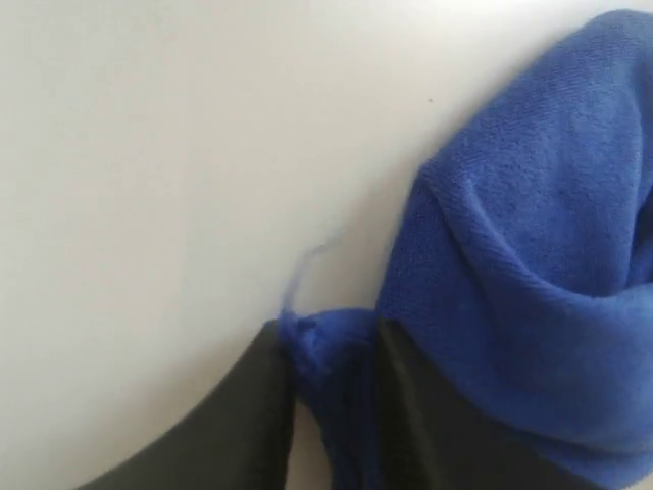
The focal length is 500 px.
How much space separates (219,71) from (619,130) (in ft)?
0.39

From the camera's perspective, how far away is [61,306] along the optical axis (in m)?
0.11

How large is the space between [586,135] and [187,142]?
4.38 inches

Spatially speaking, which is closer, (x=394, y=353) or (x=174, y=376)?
(x=394, y=353)

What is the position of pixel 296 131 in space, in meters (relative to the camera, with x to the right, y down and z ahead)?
(-0.008, -0.026, 0.141)

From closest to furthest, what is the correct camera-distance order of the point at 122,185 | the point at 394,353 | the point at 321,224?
the point at 394,353 → the point at 122,185 → the point at 321,224

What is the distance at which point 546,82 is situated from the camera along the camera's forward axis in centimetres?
14.5

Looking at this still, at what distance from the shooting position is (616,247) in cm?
14.5

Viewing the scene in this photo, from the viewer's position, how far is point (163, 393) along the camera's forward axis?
12.4 centimetres

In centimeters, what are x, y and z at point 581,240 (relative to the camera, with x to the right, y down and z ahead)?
(7.2, 0.5, 14.2)

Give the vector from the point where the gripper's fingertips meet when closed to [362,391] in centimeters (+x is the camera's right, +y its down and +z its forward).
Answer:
(0.7, 0.9, 0.2)

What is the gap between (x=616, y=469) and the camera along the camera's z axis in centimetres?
14.2

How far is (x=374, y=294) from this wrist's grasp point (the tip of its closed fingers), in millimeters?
30

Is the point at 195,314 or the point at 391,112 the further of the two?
the point at 391,112

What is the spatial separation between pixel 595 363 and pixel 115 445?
11.6 cm

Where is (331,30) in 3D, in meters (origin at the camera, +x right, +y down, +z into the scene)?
(0.002, -0.055, 0.145)

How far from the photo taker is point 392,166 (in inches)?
6.08

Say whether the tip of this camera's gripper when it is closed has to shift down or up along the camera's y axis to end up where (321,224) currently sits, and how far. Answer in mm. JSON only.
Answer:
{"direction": "up", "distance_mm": 31}

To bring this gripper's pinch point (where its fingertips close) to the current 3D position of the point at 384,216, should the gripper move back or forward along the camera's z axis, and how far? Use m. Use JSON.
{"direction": "forward", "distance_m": 0.033}

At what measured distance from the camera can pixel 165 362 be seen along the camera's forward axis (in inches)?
4.89

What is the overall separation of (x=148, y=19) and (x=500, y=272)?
10.3cm

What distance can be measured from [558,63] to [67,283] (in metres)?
0.14

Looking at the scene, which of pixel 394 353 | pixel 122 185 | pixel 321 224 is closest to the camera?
pixel 394 353

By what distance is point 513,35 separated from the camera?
0.18 metres

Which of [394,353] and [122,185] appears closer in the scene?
[394,353]

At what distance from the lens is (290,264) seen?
140mm

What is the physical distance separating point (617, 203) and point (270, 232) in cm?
10.0
